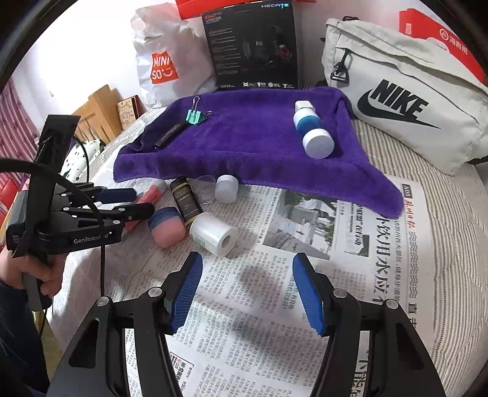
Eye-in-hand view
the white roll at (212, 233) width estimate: 26 mm
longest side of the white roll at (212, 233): 40 mm
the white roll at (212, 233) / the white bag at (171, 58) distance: 406 mm
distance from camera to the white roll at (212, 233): 143 mm
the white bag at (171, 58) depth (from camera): 292 mm
